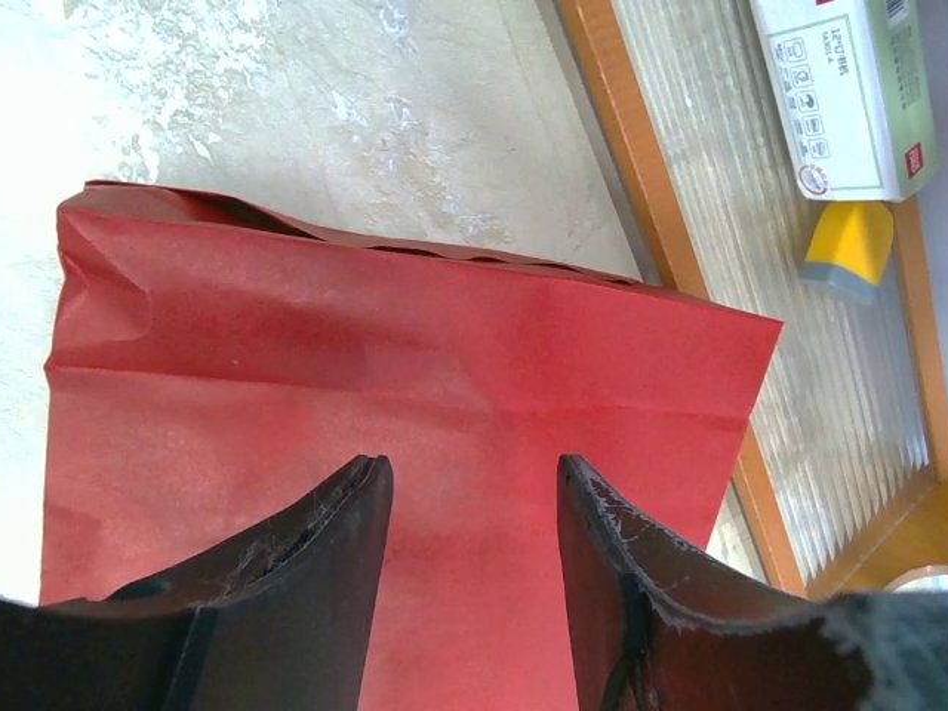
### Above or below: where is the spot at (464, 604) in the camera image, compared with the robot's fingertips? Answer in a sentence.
In the camera image, the spot at (464, 604) is below the robot's fingertips.

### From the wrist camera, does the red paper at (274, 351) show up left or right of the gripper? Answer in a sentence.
To line up with the red paper at (274, 351), the gripper must shift left.

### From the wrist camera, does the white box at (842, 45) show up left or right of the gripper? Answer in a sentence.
To line up with the white box at (842, 45), the gripper must shift right.

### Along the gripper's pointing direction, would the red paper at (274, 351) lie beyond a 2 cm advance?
yes

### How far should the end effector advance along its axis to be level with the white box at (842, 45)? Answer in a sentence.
The remaining forward travel before the fingers are even with the white box at (842, 45) is 0.193 m.

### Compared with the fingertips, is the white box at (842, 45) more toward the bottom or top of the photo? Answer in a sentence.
The white box at (842, 45) is nearer the top of the photo than the fingertips.

